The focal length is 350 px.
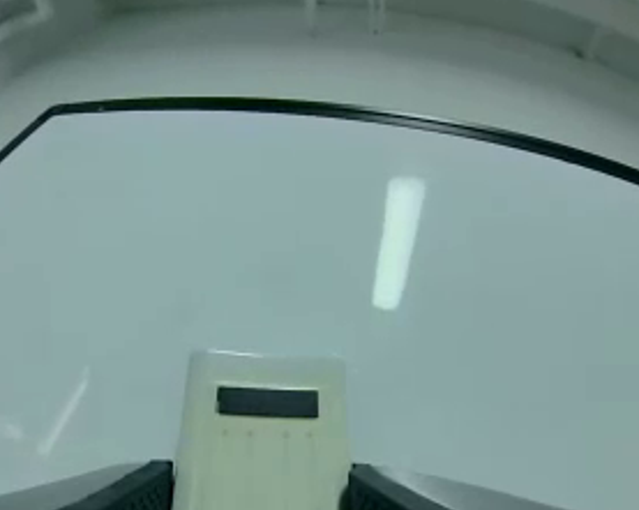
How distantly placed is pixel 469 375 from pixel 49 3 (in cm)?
203.2

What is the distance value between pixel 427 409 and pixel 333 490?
54mm

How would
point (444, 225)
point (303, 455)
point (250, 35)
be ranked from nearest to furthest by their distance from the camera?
point (303, 455)
point (444, 225)
point (250, 35)

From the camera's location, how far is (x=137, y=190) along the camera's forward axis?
0.22 meters

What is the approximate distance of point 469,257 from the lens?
0.18 m

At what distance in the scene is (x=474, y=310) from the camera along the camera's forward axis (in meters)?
0.16

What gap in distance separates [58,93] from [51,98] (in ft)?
0.11

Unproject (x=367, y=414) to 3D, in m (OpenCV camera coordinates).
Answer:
(0.020, 0.063, 0.130)

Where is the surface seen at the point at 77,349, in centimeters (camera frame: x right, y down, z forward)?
(-12.1, 4.6, 14.6)

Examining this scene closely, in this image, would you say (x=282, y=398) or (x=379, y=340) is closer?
(x=282, y=398)

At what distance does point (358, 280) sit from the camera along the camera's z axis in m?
0.17

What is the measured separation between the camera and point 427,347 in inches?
5.84

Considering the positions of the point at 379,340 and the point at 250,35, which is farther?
the point at 250,35

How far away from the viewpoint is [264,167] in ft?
0.75

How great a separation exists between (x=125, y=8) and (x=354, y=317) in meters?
2.54

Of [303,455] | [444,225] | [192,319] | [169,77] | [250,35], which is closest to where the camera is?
[303,455]

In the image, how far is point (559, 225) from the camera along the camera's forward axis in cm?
19.4

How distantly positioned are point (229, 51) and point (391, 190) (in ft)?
4.32

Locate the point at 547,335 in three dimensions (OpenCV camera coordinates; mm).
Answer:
(108, 36, 150)

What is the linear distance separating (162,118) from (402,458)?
0.31 m

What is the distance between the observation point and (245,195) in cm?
21.2

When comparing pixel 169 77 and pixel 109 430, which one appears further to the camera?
pixel 169 77

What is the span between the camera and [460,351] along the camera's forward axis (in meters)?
0.15
